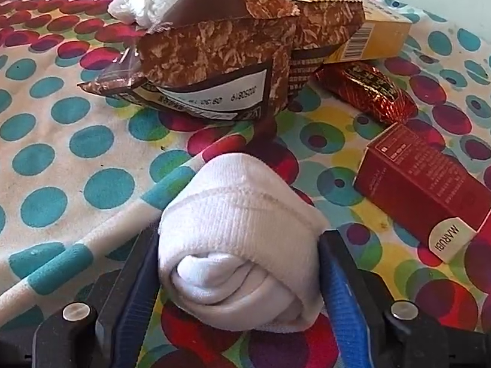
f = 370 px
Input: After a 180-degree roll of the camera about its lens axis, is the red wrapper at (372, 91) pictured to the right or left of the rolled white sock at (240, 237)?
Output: Left
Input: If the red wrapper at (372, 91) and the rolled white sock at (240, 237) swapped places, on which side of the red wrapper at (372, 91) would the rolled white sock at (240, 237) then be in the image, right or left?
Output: Right
